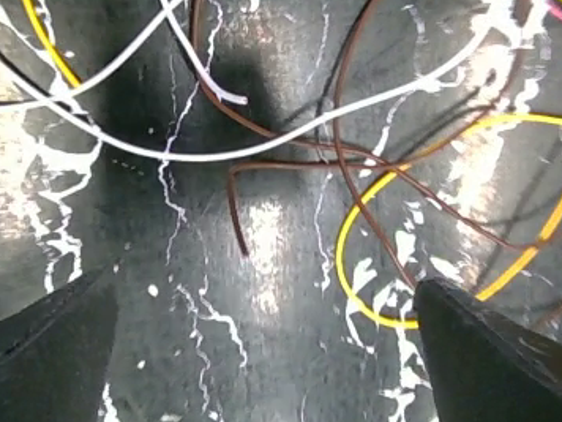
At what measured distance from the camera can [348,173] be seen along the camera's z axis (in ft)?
0.696

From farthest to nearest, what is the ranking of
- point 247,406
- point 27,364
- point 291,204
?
point 247,406
point 291,204
point 27,364

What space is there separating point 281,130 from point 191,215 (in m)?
0.042

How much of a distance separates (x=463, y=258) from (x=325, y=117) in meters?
0.085

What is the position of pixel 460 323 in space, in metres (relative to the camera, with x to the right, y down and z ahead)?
(0.035, 0.022, 0.121)

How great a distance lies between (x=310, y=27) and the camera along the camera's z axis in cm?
19.9

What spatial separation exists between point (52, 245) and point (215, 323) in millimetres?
63

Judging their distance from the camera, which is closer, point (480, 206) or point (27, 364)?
point (27, 364)

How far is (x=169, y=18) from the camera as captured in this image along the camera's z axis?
0.605 feet

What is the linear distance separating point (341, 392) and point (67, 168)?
13.6 centimetres

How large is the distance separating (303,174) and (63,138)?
8.0 cm

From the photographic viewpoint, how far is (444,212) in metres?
0.230

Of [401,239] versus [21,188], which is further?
[401,239]

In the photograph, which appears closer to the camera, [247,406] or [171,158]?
[171,158]

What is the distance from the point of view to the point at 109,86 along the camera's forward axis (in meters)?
0.192

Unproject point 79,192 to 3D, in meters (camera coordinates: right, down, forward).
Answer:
(-0.066, -0.006, 0.201)

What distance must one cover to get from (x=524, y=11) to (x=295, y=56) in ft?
0.270

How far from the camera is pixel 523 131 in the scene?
0.226m

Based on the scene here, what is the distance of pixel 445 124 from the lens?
0.720 feet

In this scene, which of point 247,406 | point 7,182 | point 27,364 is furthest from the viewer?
point 247,406

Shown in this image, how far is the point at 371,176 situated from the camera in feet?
0.722

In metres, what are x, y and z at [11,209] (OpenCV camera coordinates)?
(-0.087, 0.000, 0.198)

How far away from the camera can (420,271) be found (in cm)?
23.6
